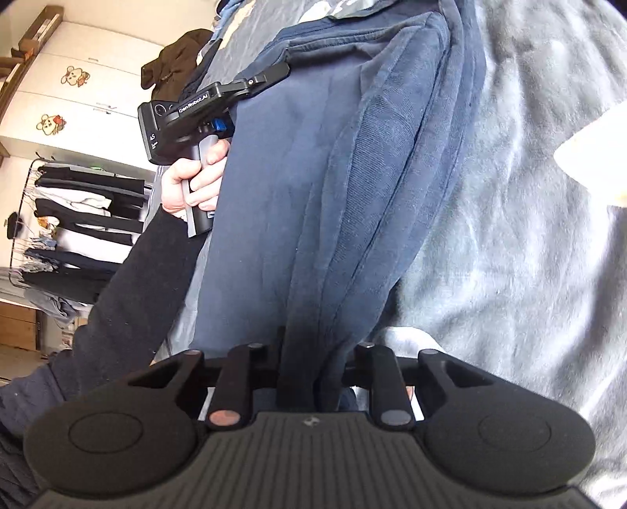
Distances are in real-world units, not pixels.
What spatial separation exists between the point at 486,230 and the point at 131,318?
0.39 meters

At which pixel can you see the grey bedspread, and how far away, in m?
[510, 242], 0.112 m

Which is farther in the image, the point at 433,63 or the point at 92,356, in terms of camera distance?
the point at 92,356

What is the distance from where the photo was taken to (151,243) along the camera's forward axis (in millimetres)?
342

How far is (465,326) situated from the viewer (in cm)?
12.1

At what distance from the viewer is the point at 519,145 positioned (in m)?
0.11

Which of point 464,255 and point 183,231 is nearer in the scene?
point 464,255

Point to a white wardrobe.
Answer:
(70,98)

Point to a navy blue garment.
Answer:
(325, 188)

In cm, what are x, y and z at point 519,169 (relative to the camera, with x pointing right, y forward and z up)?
(10.2, 11.0, 4.6)

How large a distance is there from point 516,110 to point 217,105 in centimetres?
23.7

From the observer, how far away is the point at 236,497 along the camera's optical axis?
0.03m

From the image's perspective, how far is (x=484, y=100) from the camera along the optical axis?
12.5cm

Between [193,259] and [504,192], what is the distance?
355mm

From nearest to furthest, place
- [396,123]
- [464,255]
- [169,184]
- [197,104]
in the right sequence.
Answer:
[396,123]
[464,255]
[197,104]
[169,184]

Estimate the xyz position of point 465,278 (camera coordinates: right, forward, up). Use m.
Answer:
(0.075, 0.126, -0.007)

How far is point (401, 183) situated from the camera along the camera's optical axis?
4.38 inches

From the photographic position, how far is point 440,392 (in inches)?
2.51

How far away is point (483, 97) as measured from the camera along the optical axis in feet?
0.41

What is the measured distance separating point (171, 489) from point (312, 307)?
8.2 centimetres
